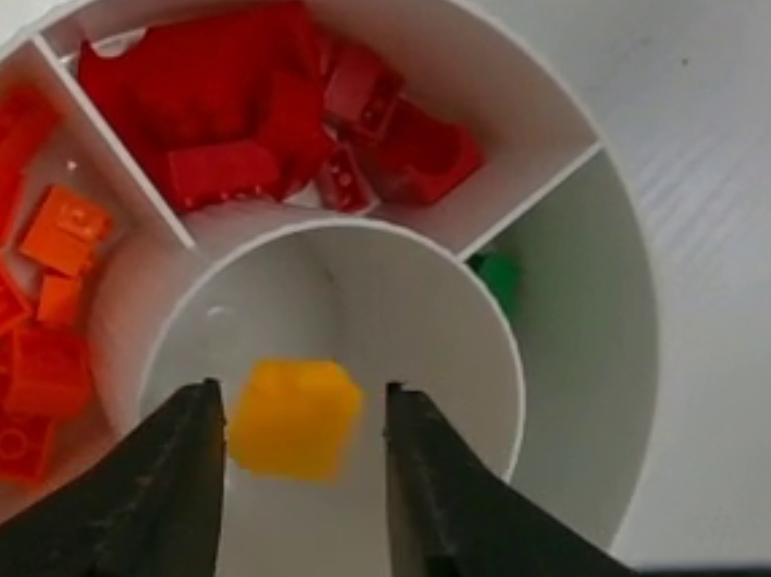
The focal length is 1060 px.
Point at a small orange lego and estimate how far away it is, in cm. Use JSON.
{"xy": [297, 411], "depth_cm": 15.2}
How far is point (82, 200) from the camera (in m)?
0.22
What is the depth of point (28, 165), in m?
0.22
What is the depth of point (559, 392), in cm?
23.9
